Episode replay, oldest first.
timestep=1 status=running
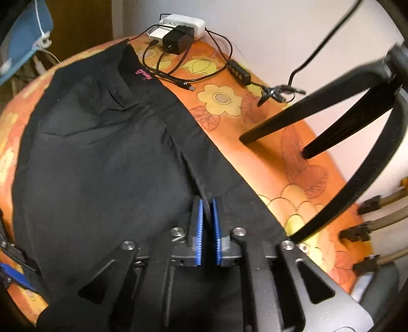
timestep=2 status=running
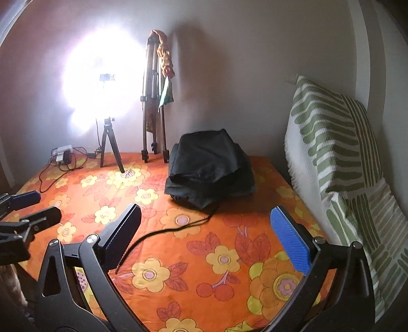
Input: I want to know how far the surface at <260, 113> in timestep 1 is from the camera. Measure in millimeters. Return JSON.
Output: {"answer_mm": 190}
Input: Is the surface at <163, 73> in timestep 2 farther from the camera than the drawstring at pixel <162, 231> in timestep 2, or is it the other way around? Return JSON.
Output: {"answer": "surface at <163, 73> in timestep 2"}
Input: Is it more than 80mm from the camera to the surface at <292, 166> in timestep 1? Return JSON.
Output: {"answer": true}
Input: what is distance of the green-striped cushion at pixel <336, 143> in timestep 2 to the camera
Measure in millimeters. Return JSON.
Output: {"answer_mm": 397}
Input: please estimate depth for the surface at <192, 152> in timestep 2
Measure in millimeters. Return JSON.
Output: {"answer_mm": 490}
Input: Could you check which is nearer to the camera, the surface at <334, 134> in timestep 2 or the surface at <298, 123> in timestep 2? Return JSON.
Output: {"answer": "surface at <334, 134> in timestep 2"}
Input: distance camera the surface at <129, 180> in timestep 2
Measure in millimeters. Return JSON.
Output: {"answer_mm": 476}
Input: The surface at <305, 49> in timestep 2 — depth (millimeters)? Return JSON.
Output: {"answer_mm": 449}
